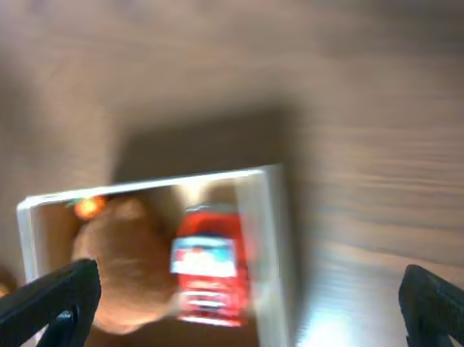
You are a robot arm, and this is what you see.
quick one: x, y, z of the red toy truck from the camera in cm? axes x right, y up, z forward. (-2.8, -6.8, 23.9)
